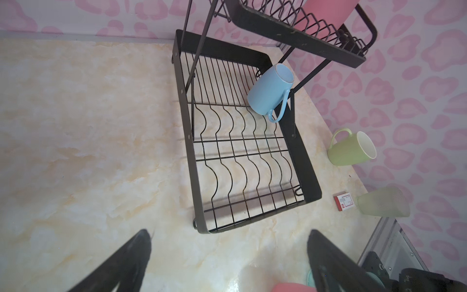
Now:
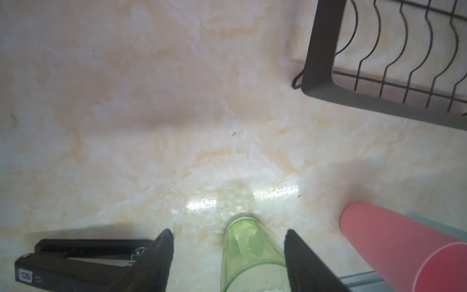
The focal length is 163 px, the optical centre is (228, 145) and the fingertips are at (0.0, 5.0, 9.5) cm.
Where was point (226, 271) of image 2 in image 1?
out of view
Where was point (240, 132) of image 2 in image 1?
[162, 288]
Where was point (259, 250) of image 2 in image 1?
out of view
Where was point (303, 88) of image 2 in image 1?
[198, 231]
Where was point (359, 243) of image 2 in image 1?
out of view
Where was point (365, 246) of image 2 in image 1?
out of view
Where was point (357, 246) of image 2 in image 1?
out of view
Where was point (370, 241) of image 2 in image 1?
out of view
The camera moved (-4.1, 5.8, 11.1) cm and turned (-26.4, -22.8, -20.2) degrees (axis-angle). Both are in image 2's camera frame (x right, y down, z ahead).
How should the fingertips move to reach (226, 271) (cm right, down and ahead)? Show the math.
Match in image 1: out of view, so can't triangulate
Depth by eye ≈ 16.1 cm
Right of the camera ≈ -0.1 cm
Down from the camera ≈ 11.6 cm
From the fingertips = (right, down, depth) − fingertips = (-0.1, 11.6, 16.1) − (0.0, 5.0, 9.5) = (-0.1, 6.6, 6.6) cm
Between the fingers? no
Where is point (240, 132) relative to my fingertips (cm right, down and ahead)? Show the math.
Match in image 1: (162, 288)
Lens distortion: small, but non-square pixels can throw off triangulation
Depth by eye ≈ 22.2 cm
Right of the camera ≈ 1.6 cm
Down from the camera ≈ -1.6 cm
From the fingertips = (right, down, depth) − fingertips = (1.6, -1.6, 22.2) − (0.0, 5.0, 9.5) = (1.6, -6.6, 12.7) cm
Between the fingers? no
